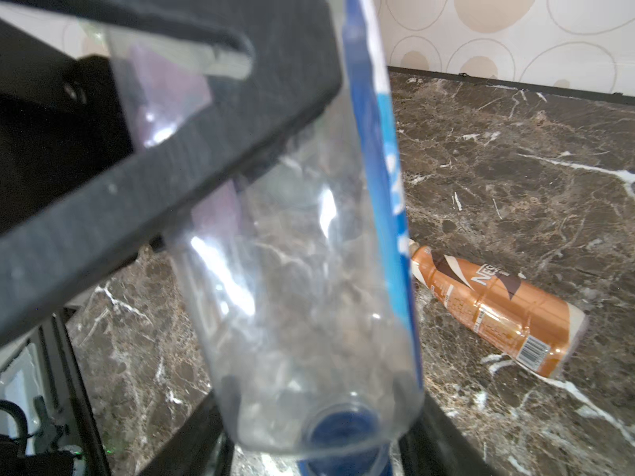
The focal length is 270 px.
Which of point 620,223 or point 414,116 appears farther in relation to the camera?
point 414,116

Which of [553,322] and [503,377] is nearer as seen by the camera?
[553,322]

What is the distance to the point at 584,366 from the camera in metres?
0.229

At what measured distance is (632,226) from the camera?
0.849 ft

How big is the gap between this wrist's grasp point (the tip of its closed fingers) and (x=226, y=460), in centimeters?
3.3

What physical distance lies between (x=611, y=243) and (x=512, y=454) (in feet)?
0.680

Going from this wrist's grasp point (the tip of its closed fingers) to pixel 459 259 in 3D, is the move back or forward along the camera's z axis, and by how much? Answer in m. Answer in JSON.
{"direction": "forward", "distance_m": 0.165}

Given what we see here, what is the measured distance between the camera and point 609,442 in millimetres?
206

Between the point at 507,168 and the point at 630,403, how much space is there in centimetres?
23.3

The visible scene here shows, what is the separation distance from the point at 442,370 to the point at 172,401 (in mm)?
333

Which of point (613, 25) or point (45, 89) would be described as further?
point (613, 25)

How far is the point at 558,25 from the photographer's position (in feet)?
1.092

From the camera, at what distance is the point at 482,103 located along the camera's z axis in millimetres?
382

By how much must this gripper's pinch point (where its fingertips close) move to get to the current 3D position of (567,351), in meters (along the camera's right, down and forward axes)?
(0.177, 0.025, 0.094)

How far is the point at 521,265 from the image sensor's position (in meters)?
0.278

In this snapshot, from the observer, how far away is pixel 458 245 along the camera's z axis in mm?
309

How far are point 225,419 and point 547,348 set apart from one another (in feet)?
0.759

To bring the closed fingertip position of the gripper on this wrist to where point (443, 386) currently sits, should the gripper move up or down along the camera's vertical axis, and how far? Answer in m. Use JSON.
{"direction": "down", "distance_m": 0.083}

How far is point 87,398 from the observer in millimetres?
407

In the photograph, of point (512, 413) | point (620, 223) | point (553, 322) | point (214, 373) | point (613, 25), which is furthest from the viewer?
point (613, 25)

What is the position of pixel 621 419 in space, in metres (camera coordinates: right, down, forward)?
(0.235, 0.132, 0.208)

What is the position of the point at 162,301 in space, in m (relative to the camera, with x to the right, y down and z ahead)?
(-0.253, 0.096, 0.435)

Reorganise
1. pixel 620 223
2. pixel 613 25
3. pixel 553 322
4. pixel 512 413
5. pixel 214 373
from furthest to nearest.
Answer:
1. pixel 613 25
2. pixel 620 223
3. pixel 512 413
4. pixel 553 322
5. pixel 214 373

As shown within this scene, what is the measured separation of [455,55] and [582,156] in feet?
0.799

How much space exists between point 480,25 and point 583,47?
12.7cm

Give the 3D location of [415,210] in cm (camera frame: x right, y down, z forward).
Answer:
(12.7, -3.4, 34.7)

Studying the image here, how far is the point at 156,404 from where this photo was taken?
35.8cm
